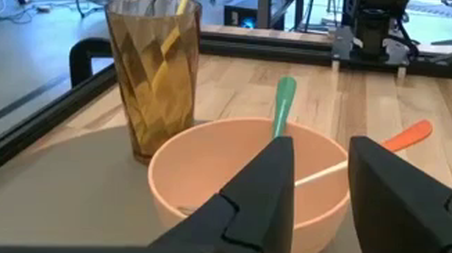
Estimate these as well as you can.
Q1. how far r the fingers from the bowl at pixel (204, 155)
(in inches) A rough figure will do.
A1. The gap is 11 in.

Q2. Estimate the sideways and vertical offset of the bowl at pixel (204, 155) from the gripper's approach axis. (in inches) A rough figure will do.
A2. It's 3 in left and 5 in down.

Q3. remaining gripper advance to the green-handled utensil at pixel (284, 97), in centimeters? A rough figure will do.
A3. Something like 27 cm.

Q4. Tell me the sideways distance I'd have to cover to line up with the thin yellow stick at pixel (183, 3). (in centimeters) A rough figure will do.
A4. 11 cm left, approximately.

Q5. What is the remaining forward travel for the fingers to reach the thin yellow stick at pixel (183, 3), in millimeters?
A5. Something like 331 mm.

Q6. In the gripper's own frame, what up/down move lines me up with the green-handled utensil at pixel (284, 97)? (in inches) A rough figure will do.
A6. Shift 4 in down.

